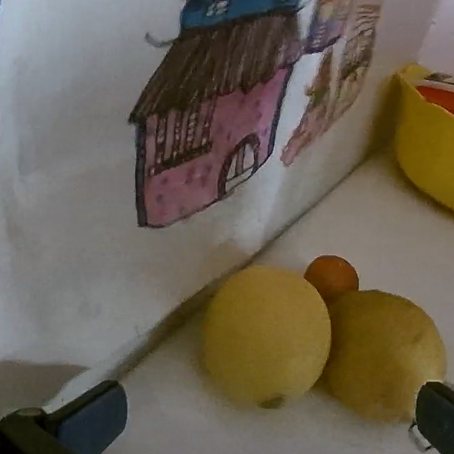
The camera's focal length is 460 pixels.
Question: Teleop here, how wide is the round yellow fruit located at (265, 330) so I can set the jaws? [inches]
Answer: Around 2.1in

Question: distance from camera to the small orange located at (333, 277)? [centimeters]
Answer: Around 25.3cm

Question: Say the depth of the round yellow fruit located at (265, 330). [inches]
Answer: Around 7.0in

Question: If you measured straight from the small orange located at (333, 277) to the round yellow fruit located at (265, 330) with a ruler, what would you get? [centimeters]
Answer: Around 8.7cm

